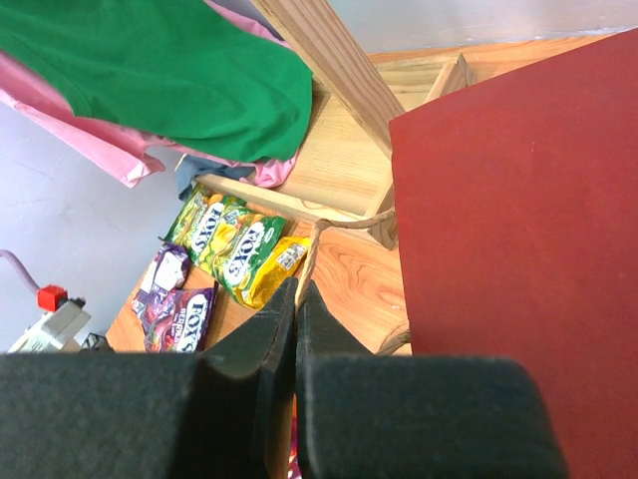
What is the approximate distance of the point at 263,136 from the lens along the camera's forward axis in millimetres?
637

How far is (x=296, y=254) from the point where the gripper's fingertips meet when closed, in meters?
0.367

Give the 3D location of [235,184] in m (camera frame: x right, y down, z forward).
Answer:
(-0.131, -0.086, 0.634)

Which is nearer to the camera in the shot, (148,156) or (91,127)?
(91,127)

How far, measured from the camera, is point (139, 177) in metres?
0.611

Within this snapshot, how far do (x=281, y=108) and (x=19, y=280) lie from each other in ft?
1.997

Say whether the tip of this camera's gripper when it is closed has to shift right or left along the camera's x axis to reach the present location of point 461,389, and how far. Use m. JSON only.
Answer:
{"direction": "right", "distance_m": 0.018}

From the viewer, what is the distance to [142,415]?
1.18 inches

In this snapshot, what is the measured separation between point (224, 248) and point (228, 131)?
19.2 cm

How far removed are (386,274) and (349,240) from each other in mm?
78

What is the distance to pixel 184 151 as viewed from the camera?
2.119 ft

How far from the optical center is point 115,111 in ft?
1.830

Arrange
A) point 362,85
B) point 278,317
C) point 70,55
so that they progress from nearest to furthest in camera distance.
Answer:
1. point 278,317
2. point 362,85
3. point 70,55

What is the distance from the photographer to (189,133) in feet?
2.025

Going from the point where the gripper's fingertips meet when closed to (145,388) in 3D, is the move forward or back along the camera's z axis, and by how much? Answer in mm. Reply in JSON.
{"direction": "back", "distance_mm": 118}

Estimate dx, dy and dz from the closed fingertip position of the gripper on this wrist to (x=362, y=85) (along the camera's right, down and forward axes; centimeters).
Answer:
(5.2, -16.8, 22.9)

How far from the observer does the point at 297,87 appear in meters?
0.647

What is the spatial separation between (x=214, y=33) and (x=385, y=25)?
31.0cm

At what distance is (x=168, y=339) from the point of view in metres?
0.601

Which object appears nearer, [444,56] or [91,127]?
[444,56]

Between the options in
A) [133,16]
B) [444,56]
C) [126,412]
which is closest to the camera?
[126,412]

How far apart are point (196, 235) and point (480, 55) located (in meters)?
0.521

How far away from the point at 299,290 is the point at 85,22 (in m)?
0.636

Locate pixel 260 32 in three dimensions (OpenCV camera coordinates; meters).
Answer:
(-0.104, -0.384, 0.723)

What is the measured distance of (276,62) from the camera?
0.672 meters

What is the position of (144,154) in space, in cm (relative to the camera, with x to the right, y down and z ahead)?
(-27.0, -13.0, 60.4)
